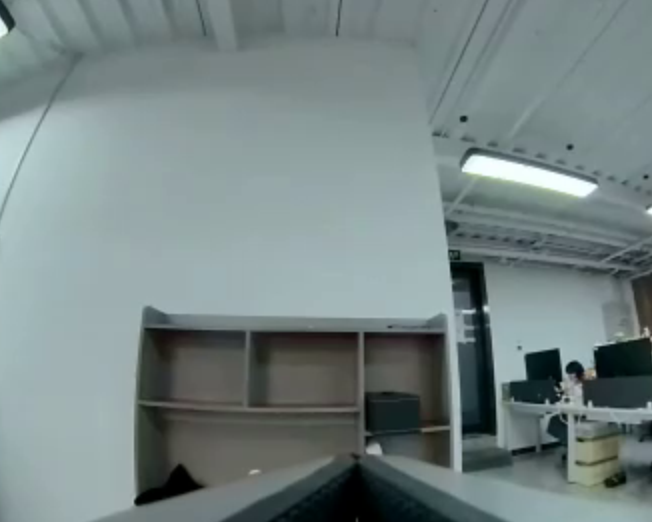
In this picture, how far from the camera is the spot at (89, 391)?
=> 83 cm
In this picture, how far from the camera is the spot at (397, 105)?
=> 137 cm
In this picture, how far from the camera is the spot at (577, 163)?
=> 233 cm
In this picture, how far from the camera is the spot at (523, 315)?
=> 381 cm
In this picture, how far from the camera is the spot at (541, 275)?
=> 405 cm
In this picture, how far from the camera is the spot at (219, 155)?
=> 119 cm
